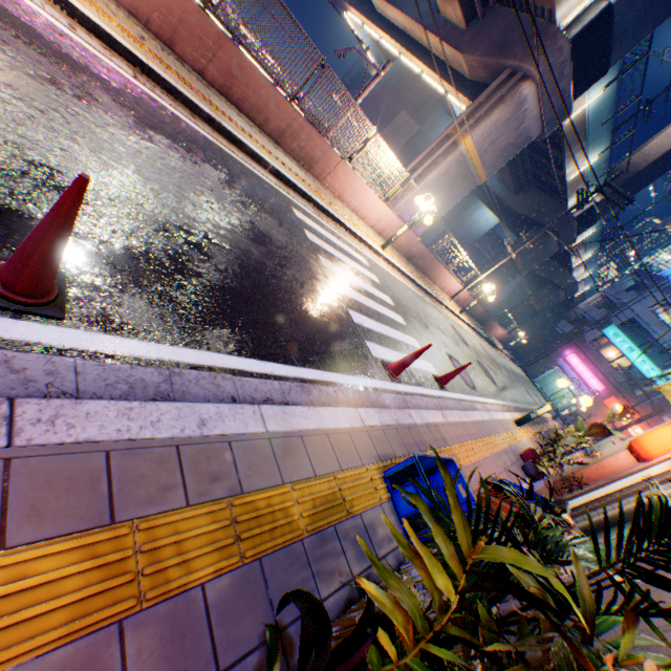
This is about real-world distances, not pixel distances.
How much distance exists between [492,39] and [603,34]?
3846mm

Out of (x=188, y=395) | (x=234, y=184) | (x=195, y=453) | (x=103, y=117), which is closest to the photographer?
(x=195, y=453)

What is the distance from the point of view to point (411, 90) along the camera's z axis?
28.5 m

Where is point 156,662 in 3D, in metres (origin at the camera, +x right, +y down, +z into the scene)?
(-0.67, 1.23, 1.27)

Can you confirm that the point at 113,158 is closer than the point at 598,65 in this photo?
Yes

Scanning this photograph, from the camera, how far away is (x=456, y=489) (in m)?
3.57

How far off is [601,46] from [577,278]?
2806 centimetres

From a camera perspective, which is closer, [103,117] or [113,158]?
[113,158]

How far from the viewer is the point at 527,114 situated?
14078 millimetres

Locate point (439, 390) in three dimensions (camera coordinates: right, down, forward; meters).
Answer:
(2.28, 1.21, 7.35)

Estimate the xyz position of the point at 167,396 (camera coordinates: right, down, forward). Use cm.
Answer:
(-111, 41, 222)

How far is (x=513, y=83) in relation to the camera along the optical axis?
516 inches

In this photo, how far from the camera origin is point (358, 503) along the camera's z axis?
2.68 m

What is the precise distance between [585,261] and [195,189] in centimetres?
3874

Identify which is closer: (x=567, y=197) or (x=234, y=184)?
(x=234, y=184)

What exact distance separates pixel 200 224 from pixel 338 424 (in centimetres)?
281

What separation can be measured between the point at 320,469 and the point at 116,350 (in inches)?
65.2

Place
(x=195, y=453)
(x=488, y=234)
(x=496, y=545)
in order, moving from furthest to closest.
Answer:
1. (x=488, y=234)
2. (x=195, y=453)
3. (x=496, y=545)

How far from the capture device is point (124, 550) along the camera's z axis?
1386mm

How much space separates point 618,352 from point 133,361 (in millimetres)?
45428

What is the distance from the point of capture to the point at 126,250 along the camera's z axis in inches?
110

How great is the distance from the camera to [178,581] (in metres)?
1.46

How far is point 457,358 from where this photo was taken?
456 inches
